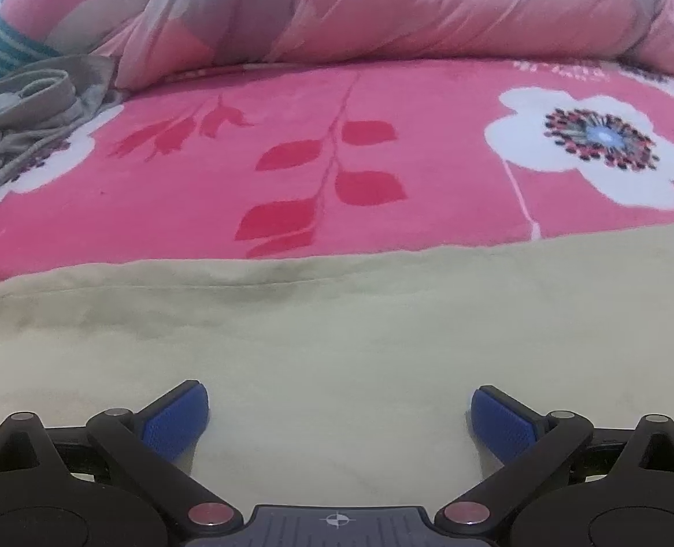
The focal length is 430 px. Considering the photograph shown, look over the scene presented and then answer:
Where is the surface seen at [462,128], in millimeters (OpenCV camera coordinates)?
(108, -127, 353)

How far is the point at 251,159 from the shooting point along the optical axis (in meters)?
0.324

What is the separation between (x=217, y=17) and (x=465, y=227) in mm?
371

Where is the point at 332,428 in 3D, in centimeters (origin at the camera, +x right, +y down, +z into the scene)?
(-0.2, 5.2, 14.1)

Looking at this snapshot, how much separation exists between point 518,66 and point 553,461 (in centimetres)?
53.8

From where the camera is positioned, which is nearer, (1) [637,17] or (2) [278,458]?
(2) [278,458]

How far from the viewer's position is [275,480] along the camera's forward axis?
12.7 centimetres

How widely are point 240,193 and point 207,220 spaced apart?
0.114 ft

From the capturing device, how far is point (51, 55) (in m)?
0.418

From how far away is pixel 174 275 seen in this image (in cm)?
18.6

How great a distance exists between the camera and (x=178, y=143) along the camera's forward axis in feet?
1.168

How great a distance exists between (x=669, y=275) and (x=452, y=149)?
19.1 centimetres

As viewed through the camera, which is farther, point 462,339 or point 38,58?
point 38,58

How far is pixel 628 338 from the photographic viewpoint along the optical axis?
0.548 feet

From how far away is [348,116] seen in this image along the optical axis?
0.375 meters

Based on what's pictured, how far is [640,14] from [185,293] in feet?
2.496

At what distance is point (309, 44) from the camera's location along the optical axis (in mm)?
464

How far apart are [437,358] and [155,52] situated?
18.47 inches

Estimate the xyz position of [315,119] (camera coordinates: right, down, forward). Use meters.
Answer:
(-0.019, -0.138, 0.372)

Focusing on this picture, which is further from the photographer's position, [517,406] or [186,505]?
[517,406]

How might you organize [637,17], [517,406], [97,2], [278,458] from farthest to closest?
1. [637,17]
2. [97,2]
3. [278,458]
4. [517,406]

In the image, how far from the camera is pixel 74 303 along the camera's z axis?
0.176 m

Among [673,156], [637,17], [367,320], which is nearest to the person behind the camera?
[367,320]
